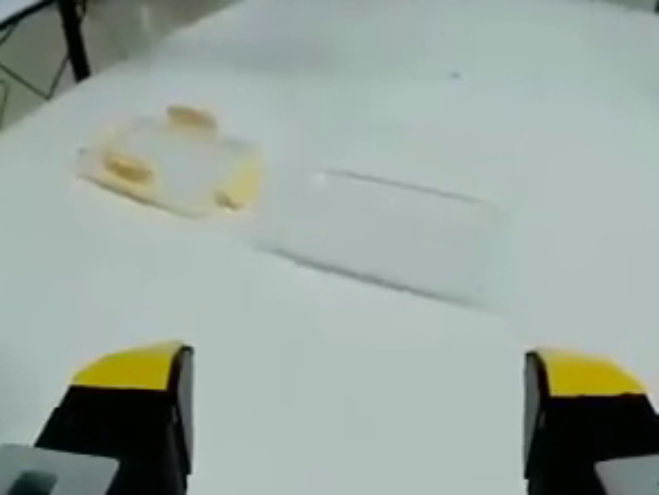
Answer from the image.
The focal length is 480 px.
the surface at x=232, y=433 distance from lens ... 0.242 m
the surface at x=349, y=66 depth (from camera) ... 0.584 m
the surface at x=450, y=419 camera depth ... 0.242 m
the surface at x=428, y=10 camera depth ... 0.778 m
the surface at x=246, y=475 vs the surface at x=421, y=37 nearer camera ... The surface at x=246, y=475
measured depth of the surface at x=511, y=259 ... 0.323 m
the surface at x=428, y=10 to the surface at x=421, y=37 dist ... 0.169 m
